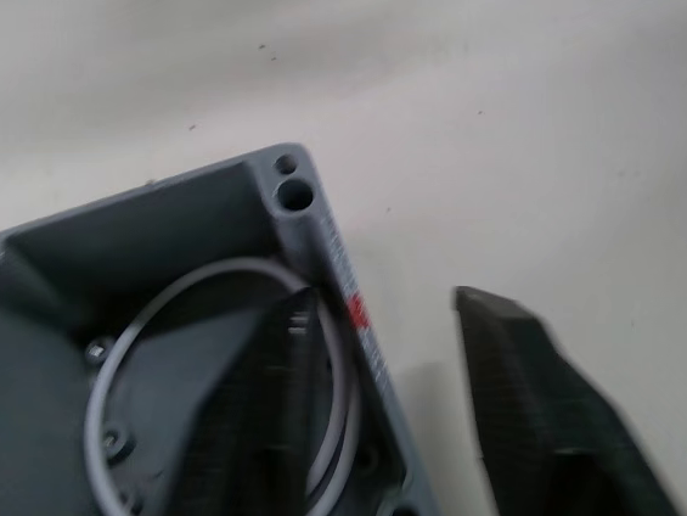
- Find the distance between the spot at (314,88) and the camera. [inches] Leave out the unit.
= 6.0
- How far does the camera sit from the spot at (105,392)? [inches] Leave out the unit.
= 4.4
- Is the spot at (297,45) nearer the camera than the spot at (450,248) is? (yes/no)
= no
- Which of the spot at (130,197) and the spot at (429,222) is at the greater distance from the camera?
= spot at (429,222)
